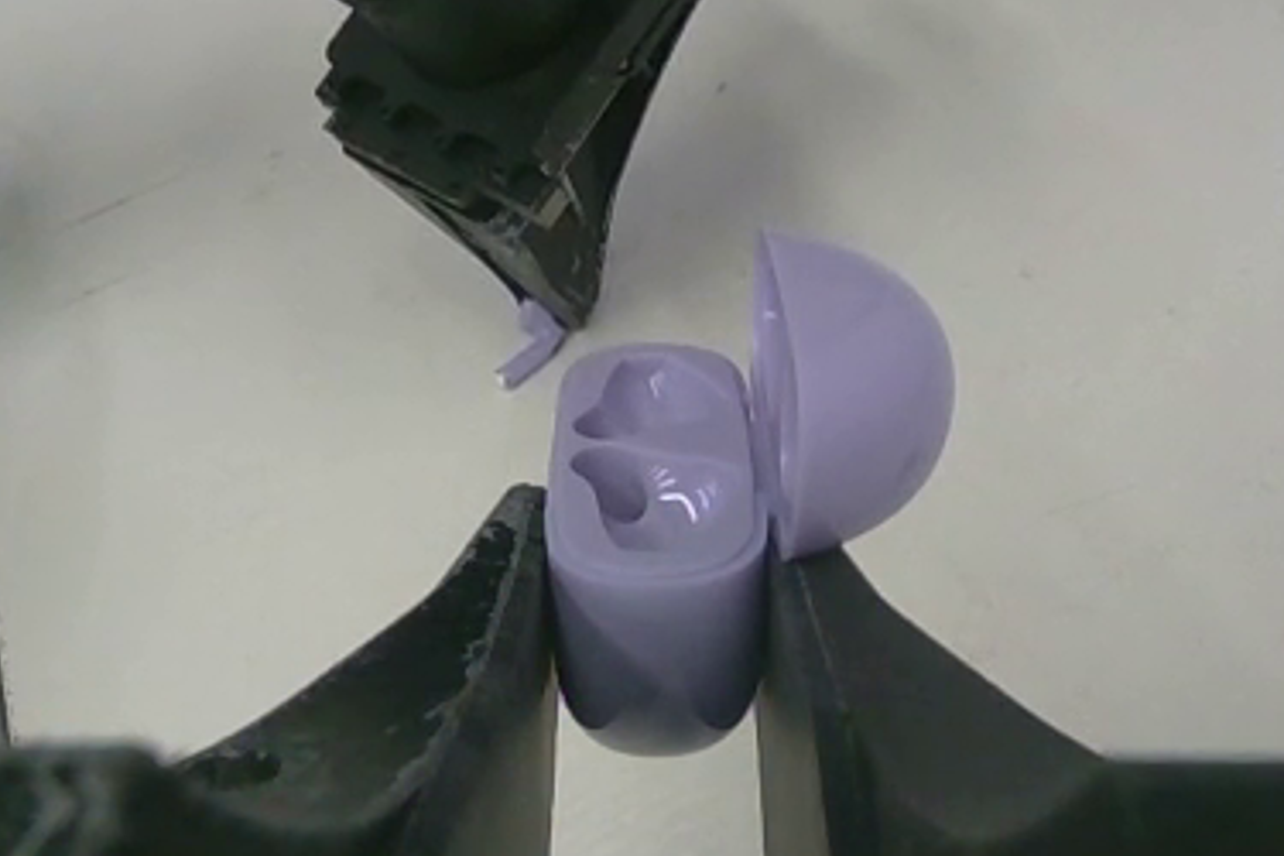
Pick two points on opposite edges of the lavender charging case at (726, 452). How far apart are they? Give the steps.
Real size: about 4.6 cm
Edge pixels: (559, 670), (871, 266)
Apparent size = sqrt((871 - 559)^2 + (670 - 266)^2) = 510 px
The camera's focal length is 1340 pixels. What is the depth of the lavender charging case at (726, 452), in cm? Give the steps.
Depth = focal length * real size / apparent size = 1340 * 4.6 / 510 = 12.1 cm
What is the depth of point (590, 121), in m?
0.316
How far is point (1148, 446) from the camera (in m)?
0.339
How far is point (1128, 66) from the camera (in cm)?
43.0
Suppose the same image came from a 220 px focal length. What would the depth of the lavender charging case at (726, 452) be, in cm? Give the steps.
Depth = focal length * real size / apparent size = 220 * 4.6 / 510 = 2.0 cm
